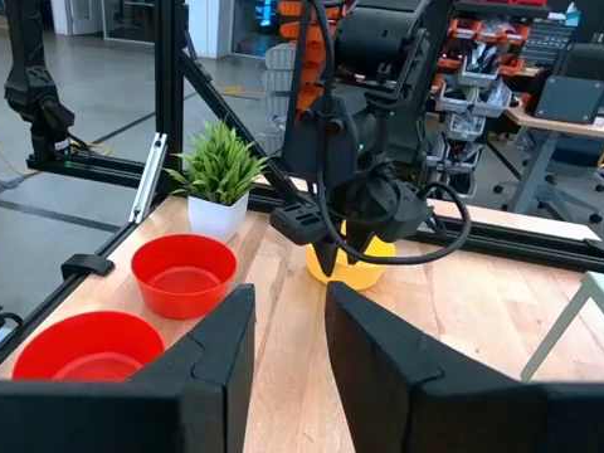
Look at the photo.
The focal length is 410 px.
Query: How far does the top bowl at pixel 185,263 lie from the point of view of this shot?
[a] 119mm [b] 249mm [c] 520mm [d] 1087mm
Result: [c]
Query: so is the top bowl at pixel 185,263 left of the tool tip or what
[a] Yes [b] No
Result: [a]
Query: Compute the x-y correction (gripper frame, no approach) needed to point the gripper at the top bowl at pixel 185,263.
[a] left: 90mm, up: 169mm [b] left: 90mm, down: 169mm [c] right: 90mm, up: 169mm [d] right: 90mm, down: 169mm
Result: [b]
